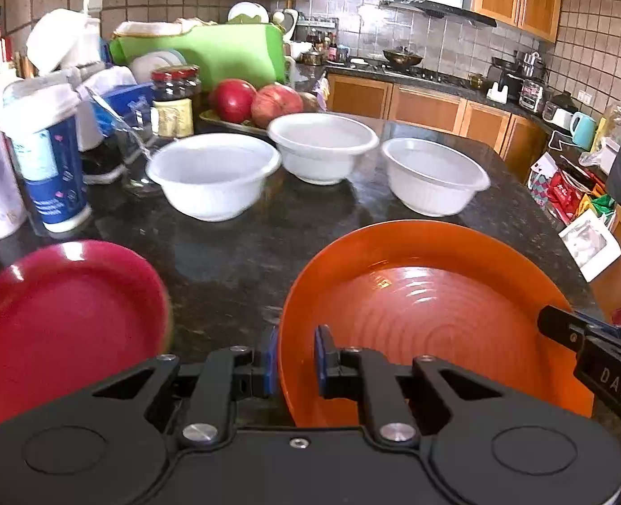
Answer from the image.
Input: Farther one, the point at (580,223) or the point at (105,319)?
Output: The point at (580,223).
Input: Could you estimate how far the point at (159,136) is from the camera?
Output: About 1.3ft.
Input: What's the depth to the point at (424,89)?
Output: About 7.6ft.
Input: How far away does the point at (539,68) sit from the point where this was shot?
Output: About 7.2ft.
Input: Which is the more distant of the point at (367,5) and the point at (357,151)?
Output: The point at (367,5).
Input: Roughly how far is the point at (357,151) from the point at (580,223) in the actual scene?
Output: About 5.3ft.
